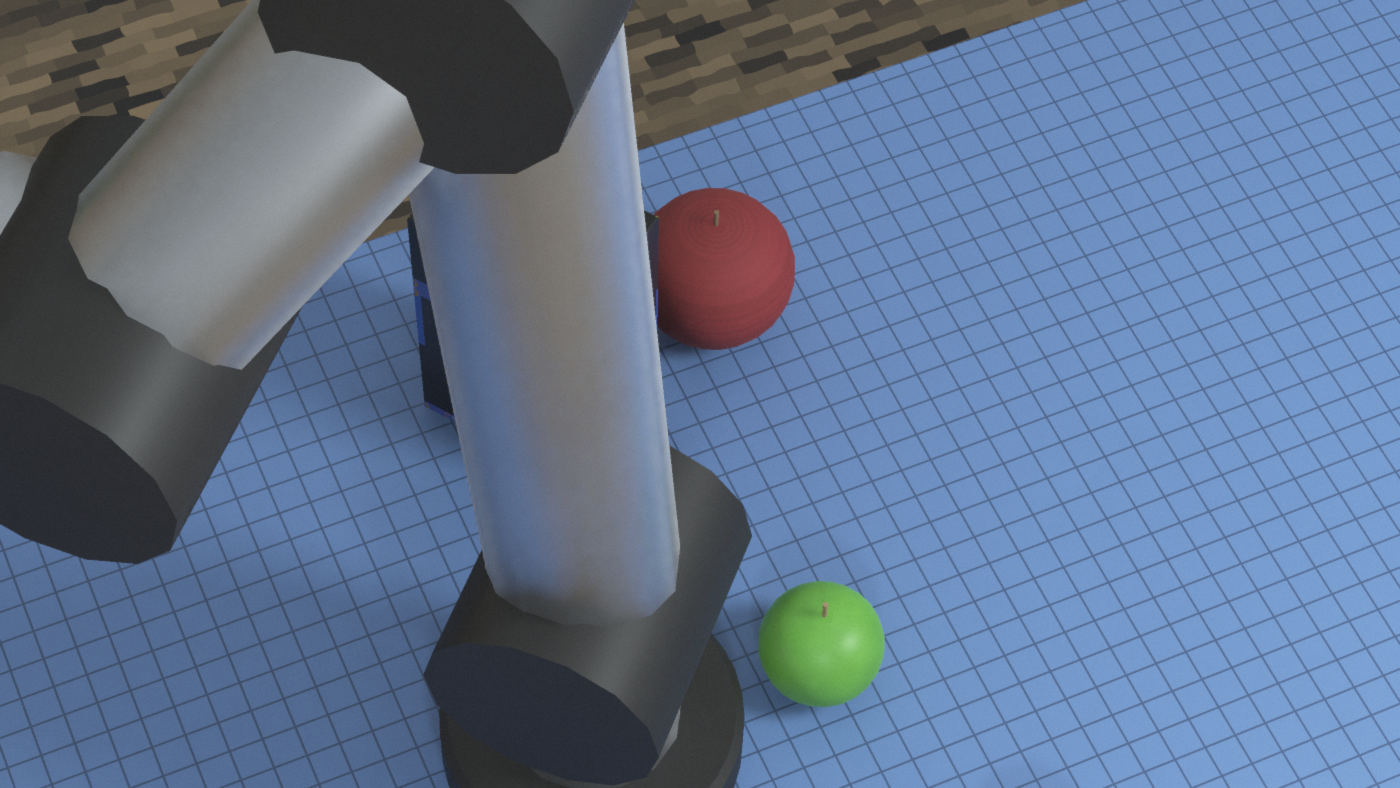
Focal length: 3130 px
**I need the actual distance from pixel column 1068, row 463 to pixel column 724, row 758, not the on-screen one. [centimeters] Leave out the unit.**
26

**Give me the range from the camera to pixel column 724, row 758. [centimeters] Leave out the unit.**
144

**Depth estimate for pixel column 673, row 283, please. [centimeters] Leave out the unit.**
156

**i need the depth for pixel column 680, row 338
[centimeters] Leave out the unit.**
158

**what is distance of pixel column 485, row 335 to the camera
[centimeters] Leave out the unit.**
114

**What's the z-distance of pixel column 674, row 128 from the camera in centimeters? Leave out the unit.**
287

